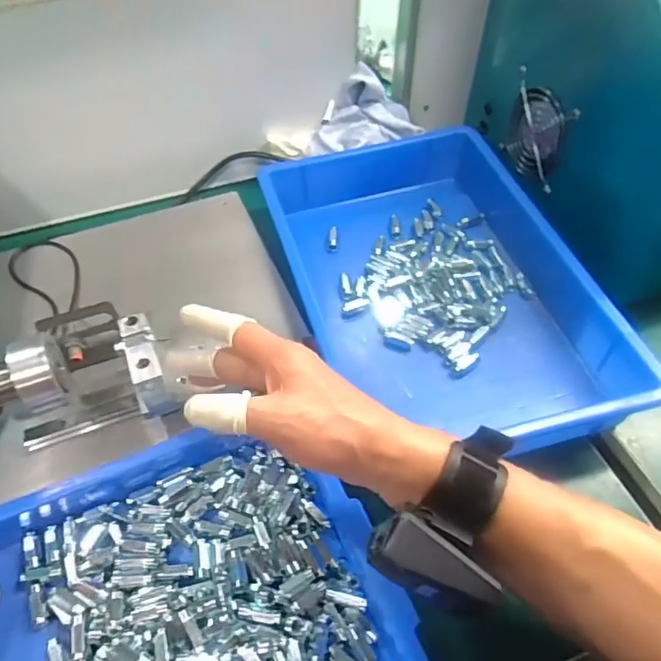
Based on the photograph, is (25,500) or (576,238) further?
(576,238)

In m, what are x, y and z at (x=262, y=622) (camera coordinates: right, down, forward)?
(-0.044, 0.190, 0.347)

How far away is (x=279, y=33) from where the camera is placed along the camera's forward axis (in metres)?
0.57

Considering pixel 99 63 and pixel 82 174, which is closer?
pixel 99 63

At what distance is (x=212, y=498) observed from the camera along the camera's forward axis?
0.41m

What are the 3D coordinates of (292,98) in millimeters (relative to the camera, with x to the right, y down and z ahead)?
(-42, -252, 612)

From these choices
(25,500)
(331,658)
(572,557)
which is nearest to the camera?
(572,557)

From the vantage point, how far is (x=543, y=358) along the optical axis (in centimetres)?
49.6

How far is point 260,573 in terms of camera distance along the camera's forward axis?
0.37 m

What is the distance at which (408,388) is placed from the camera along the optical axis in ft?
1.58

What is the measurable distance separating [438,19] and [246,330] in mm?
445

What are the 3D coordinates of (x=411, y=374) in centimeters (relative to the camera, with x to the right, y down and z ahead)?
(7.2, 4.0, 49.1)

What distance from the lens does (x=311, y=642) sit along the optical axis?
348 millimetres

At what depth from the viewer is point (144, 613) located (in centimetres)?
34.9

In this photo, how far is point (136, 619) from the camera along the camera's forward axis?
13.62 inches

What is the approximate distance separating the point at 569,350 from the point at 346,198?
0.955 feet

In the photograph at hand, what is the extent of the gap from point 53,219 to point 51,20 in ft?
0.64

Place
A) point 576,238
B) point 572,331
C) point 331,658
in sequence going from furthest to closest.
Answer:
point 576,238
point 572,331
point 331,658

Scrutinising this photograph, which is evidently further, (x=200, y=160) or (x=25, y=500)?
(x=200, y=160)

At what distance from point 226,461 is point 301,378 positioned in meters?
0.14

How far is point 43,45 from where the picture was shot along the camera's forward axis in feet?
1.68

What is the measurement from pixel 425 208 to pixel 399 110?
0.14 metres

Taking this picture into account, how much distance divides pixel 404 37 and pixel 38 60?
380 millimetres
